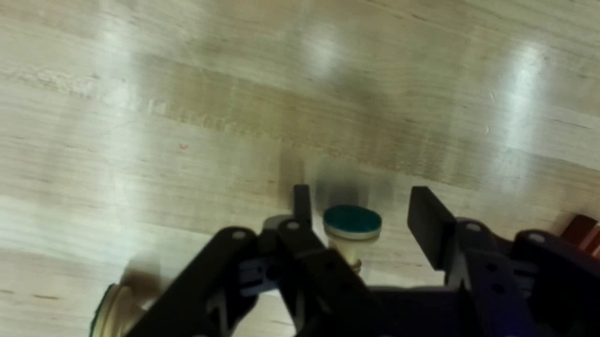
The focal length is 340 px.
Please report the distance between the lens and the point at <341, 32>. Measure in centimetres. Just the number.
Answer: 16.1
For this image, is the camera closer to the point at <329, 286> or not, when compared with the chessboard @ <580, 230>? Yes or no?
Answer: Yes.
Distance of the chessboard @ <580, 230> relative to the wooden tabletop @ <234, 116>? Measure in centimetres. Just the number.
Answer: 19.0
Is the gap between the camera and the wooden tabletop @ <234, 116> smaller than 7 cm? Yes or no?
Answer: No.
